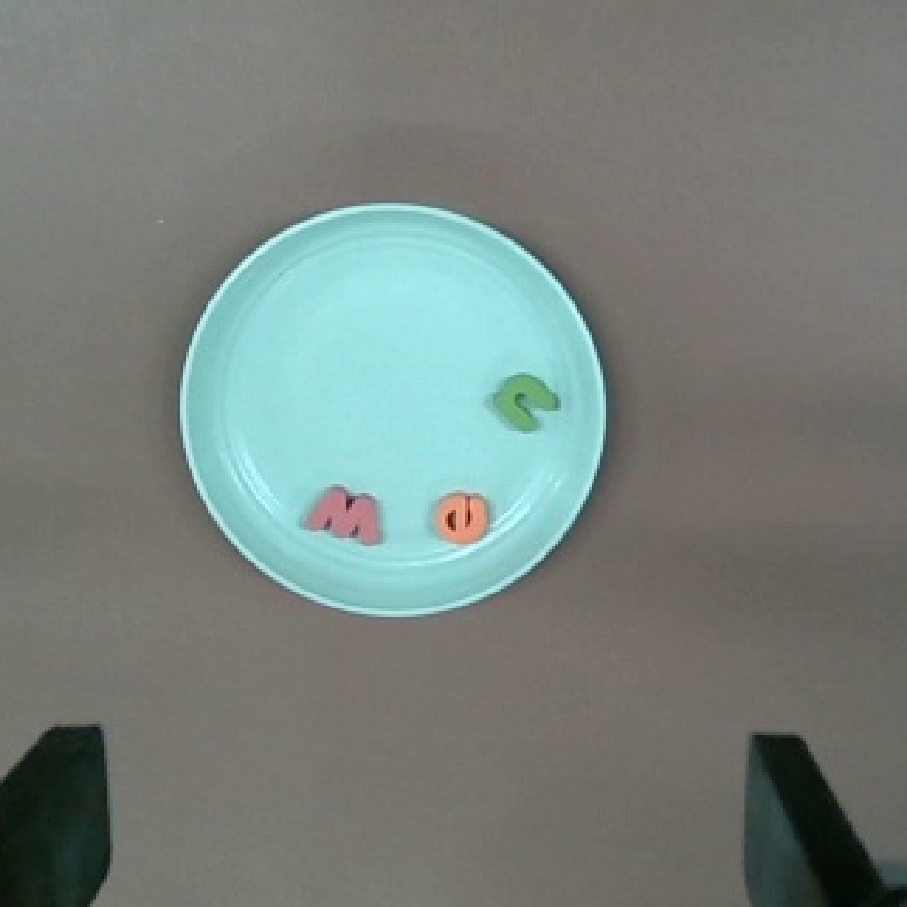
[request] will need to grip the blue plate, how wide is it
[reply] 0.198 m
